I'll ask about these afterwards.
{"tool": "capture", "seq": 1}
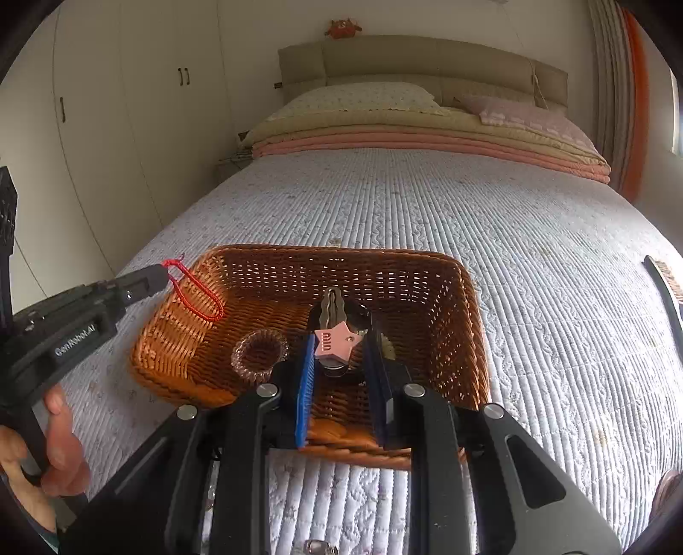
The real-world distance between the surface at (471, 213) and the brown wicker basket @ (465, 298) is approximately 13.0 inches.
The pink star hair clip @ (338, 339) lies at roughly 4.6 inches from the camera.
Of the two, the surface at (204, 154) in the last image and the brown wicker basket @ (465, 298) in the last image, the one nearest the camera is the brown wicker basket @ (465, 298) in the last image.
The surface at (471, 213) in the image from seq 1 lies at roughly 17.8 inches from the camera.
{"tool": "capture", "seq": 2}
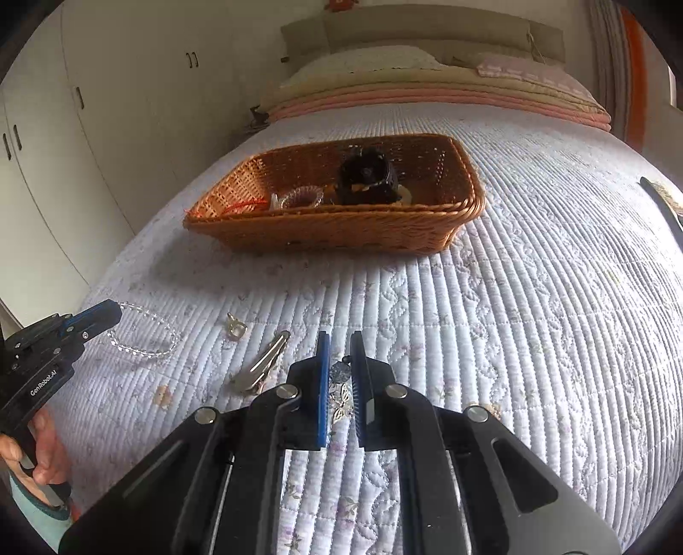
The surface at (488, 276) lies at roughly 7.6 inches from the camera.
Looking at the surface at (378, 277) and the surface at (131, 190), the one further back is the surface at (131, 190).
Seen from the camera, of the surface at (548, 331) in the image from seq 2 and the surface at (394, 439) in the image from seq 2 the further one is the surface at (548, 331) in the image from seq 2.
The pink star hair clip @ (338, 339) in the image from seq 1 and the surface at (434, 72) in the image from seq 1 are 63.2 inches apart.
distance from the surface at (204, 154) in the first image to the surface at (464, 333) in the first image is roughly 70.0 inches
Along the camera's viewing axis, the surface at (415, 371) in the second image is 6.0 inches out.
